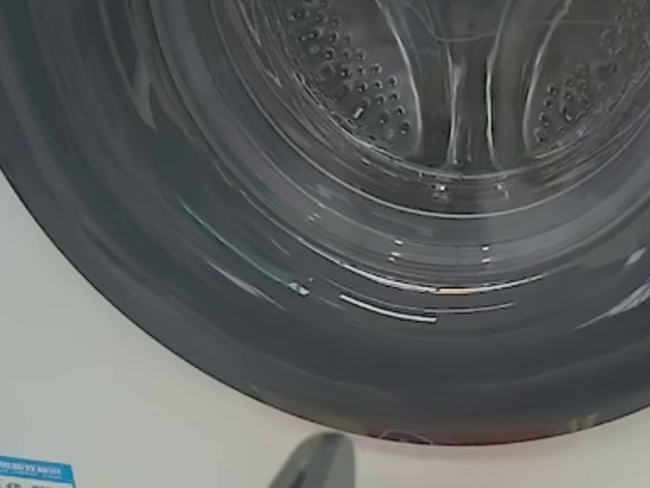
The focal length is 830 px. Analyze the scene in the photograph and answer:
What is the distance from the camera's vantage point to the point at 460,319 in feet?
1.472

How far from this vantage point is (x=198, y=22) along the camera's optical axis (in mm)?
472

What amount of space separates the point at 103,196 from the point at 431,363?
0.185 metres

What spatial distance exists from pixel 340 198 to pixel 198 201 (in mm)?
79

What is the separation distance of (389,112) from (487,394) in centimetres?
16.9

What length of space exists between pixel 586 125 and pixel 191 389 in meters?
0.289

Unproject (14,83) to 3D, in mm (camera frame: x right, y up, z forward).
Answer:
(-138, 72, 439)

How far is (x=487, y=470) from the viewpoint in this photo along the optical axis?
1.759 feet

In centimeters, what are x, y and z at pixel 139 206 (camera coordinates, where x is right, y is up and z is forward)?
(-9.0, 1.7, 45.9)

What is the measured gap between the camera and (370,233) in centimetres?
49.1

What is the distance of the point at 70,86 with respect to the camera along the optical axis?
1.459ft

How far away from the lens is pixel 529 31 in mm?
453

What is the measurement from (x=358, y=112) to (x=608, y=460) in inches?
10.78

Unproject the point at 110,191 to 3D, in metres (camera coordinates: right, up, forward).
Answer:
(-0.102, 0.024, 0.456)

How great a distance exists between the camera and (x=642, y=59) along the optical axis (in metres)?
0.420

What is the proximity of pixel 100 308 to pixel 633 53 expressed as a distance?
1.095ft

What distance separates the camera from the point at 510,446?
52.3 cm

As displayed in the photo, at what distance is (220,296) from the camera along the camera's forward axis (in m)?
0.466
